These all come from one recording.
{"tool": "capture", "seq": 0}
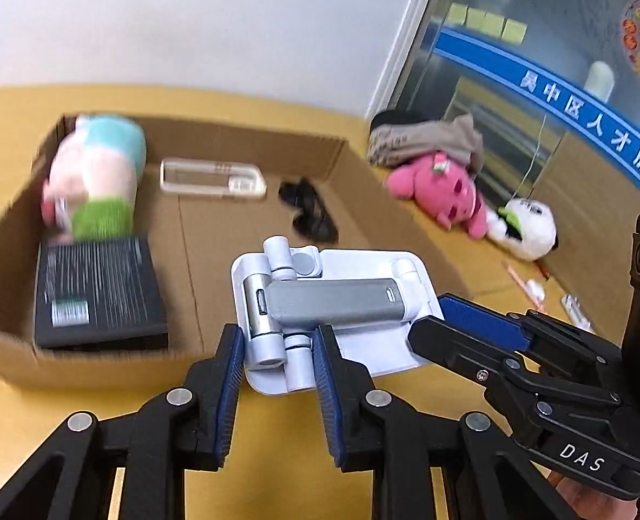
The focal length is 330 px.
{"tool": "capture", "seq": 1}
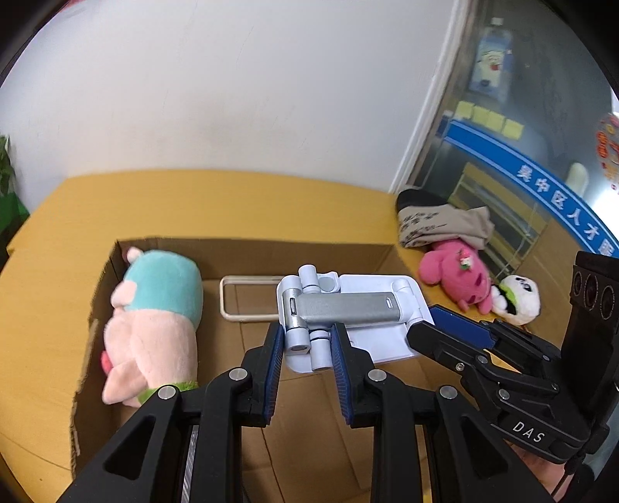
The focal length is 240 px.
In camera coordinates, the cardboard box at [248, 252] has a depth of 33 cm.
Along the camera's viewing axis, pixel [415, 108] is 71 cm out.
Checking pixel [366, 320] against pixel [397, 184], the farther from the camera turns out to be pixel [397, 184].
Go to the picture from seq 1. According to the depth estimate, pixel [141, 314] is 17 cm from the camera.
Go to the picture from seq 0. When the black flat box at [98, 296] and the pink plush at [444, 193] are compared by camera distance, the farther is the pink plush.
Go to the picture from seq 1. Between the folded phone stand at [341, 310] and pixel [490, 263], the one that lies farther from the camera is pixel [490, 263].
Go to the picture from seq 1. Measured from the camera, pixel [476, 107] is 60 cm away.
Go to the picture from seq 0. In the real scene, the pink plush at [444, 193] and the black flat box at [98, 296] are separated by 57 cm, point to point.
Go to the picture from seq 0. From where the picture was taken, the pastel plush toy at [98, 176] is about 25 cm away.
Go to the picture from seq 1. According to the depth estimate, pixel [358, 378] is 8 cm from the camera.
